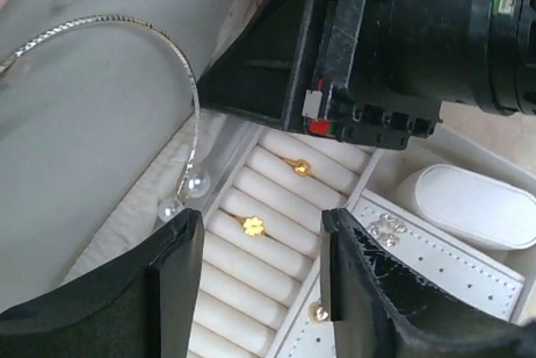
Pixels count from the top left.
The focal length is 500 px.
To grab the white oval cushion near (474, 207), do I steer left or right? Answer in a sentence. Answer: Horizontally, the white oval cushion near (474, 207) is offset from the gripper to the right.
